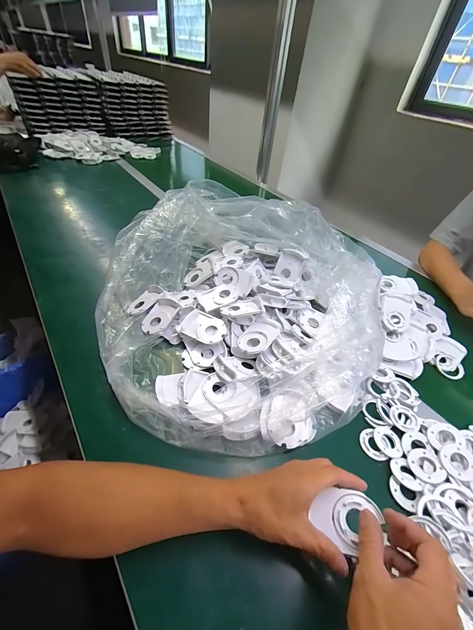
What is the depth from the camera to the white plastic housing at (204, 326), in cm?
49.9
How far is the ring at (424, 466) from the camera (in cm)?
36.8
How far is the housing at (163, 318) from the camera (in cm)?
50.9
